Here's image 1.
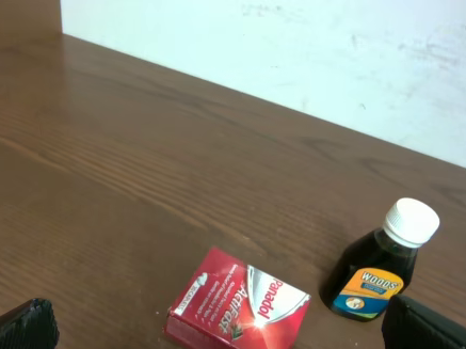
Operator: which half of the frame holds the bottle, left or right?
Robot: right
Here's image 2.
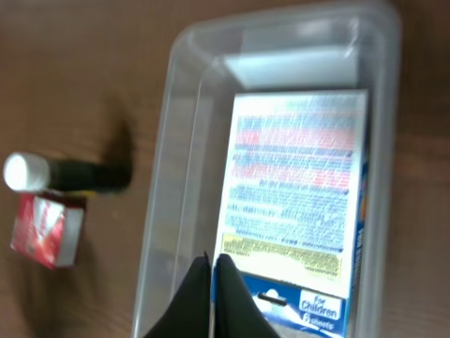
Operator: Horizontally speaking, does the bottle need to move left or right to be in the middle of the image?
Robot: right
